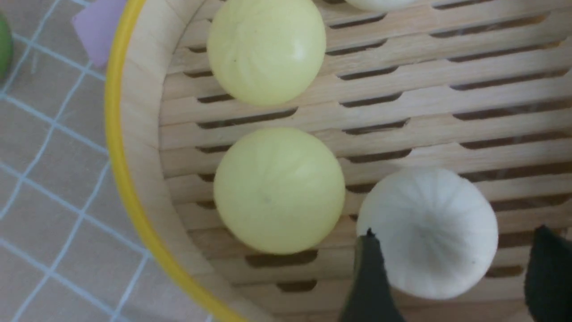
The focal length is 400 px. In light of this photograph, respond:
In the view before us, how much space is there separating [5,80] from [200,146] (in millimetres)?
181

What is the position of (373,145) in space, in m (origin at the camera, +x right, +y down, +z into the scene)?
(0.036, -0.011, 0.189)

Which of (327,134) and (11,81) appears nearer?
(327,134)

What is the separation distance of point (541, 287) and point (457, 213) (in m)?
0.046

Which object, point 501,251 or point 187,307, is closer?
point 501,251

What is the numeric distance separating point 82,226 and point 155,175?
8.4 cm

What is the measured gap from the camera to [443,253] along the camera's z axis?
14.4 centimetres

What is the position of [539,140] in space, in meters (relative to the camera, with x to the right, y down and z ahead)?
(0.105, -0.012, 0.176)

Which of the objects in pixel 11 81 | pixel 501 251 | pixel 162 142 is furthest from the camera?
pixel 11 81

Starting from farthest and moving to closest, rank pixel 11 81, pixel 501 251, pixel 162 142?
1. pixel 11 81
2. pixel 162 142
3. pixel 501 251

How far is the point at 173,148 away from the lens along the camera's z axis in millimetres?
209

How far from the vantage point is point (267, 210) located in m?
0.166

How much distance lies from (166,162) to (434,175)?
130 mm

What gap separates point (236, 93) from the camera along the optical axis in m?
0.191

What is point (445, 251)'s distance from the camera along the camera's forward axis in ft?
0.473

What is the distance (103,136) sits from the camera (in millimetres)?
257

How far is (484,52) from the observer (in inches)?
7.38

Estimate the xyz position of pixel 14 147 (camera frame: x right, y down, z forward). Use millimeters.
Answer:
(-188, -14, 272)

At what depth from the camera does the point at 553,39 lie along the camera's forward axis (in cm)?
17.9

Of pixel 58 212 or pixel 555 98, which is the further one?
pixel 58 212

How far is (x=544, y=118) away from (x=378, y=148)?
0.071 metres

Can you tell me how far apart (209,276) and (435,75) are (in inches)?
5.42

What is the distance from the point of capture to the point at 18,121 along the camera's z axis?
27.6 centimetres
